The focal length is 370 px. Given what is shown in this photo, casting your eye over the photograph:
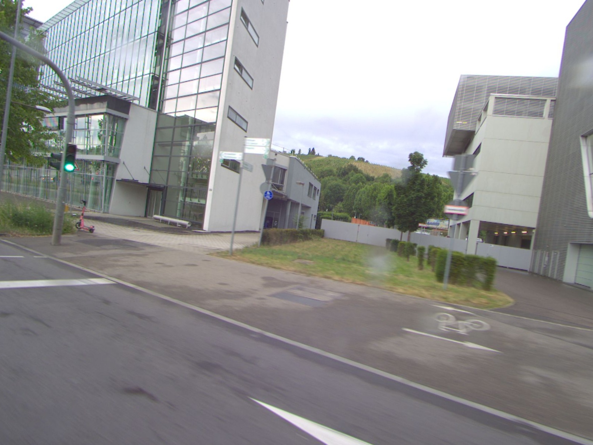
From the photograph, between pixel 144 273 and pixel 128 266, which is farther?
pixel 128 266

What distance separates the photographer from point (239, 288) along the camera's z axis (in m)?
8.08

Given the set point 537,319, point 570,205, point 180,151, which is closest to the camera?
point 537,319

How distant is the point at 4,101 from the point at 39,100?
152 inches

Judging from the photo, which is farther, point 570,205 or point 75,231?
point 570,205

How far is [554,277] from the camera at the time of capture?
29.5 meters

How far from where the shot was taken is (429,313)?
741cm

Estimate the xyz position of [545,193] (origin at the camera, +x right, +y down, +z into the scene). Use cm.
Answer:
(2420, -271, 3453)

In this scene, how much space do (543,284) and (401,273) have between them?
14.1 meters

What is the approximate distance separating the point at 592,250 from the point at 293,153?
32048mm

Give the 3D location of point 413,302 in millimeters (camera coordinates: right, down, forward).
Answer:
(2648, 1753, 8149)

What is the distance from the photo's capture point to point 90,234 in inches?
590

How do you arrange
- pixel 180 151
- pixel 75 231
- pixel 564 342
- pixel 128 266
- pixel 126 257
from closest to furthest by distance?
pixel 564 342, pixel 128 266, pixel 126 257, pixel 75 231, pixel 180 151

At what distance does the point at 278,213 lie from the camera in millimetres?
51132

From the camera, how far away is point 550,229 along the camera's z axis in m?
32.1

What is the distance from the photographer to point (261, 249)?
1639 cm

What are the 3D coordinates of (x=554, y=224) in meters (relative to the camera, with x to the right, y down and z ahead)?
(22.74, 0.14, 31.26)

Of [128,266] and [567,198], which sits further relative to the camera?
[567,198]

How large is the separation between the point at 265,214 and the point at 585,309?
33.8m

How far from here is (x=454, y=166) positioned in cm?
1032

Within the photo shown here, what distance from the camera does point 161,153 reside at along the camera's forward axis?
32.9 m

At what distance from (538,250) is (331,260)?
95.0 ft

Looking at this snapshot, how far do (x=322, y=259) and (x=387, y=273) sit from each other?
10.4 ft
